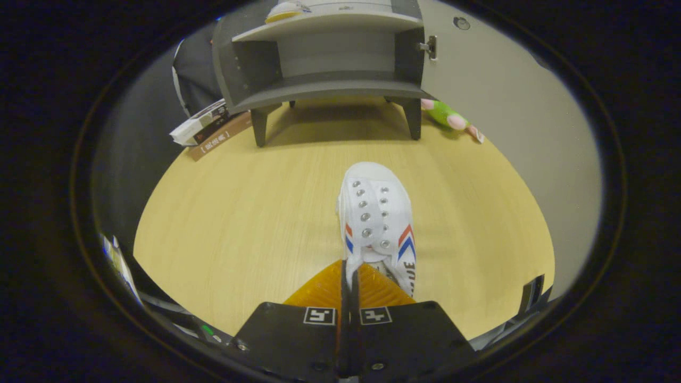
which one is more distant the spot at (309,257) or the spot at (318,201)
the spot at (318,201)
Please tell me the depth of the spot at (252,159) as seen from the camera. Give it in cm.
~32.3 cm
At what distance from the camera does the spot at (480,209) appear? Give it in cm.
~21.3 cm
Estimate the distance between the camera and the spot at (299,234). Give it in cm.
~21.3 cm
